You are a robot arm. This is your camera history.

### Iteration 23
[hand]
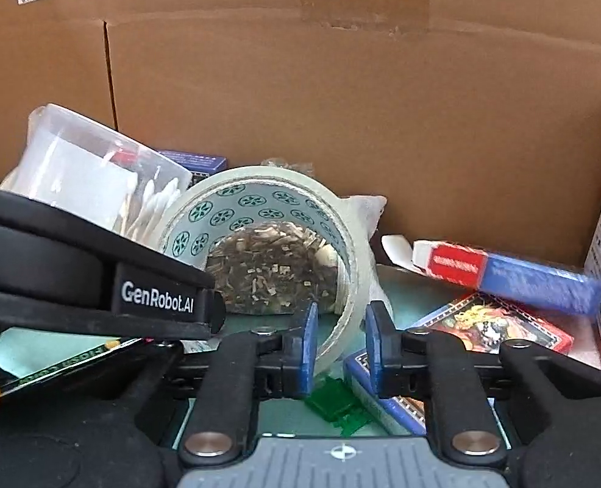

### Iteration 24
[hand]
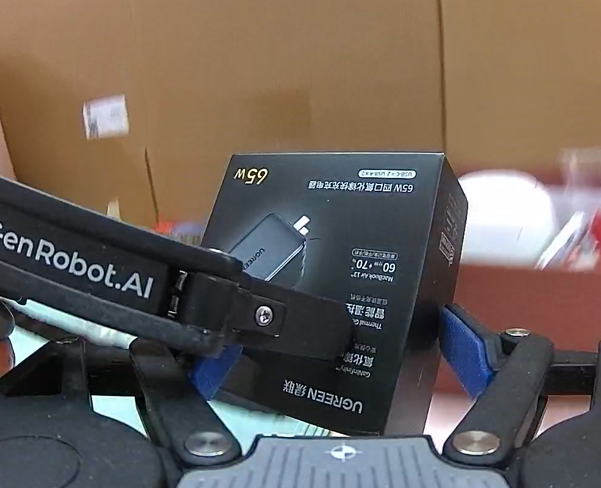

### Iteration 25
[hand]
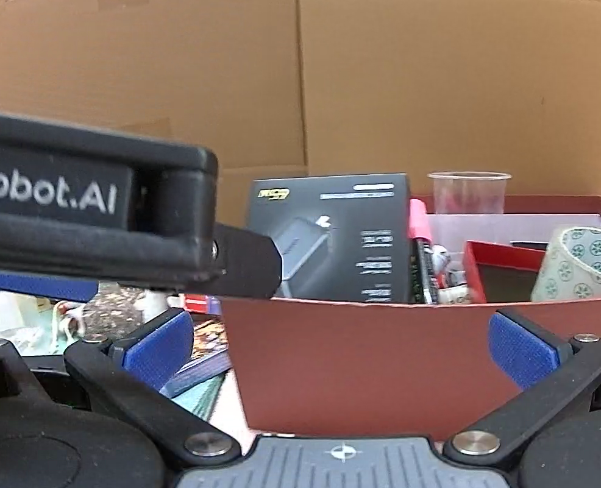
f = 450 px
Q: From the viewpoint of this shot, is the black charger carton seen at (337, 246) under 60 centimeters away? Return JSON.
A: {"result": true}
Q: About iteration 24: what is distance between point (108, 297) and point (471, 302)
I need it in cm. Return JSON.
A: {"result_cm": 21.4}
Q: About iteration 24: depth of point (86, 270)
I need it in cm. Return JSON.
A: {"result_cm": 7.3}
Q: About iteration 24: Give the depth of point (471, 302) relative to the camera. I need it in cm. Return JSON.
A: {"result_cm": 24.3}
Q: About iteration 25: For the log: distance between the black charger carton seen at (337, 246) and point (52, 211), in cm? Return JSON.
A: {"result_cm": 21.2}
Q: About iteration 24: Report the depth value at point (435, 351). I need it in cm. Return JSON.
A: {"result_cm": 12.8}
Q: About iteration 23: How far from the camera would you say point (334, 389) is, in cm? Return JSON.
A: {"result_cm": 19.5}
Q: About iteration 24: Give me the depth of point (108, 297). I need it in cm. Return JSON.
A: {"result_cm": 7.4}
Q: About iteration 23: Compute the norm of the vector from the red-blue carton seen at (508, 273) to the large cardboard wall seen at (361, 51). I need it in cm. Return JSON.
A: {"result_cm": 13.9}
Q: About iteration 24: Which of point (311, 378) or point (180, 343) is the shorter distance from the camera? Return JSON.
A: {"result": "point (180, 343)"}
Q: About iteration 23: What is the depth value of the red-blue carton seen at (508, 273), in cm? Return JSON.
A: {"result_cm": 19.9}
